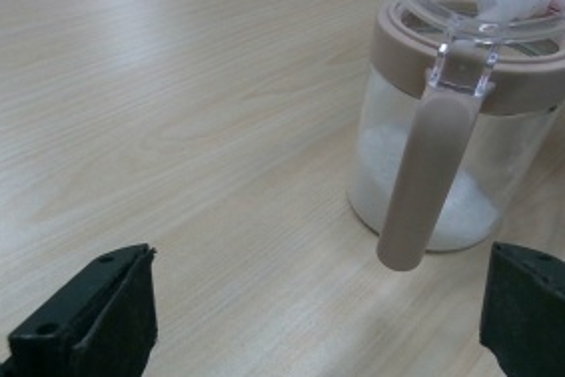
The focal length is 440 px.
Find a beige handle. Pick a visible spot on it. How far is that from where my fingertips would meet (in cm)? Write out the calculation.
Where the fingertips would meet: pixel (322, 264), depth ≈ 11.4 cm
Beige handle: pixel (448, 110), depth ≈ 13.0 cm
Forward = object depth - fingertip depth = 13.0 - 11.4 = 1.6 cm
Right of the fingertips ≈ 3.9 cm
Down from the fingertips ≈ -4.5 cm
Straight-line distance = √(forward² + right² + down²) = √(1.6² + 3.9² + (-4.5)²) = 6.2 cm
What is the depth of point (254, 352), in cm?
16.8
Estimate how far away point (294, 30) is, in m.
0.392
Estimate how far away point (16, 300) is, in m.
0.178
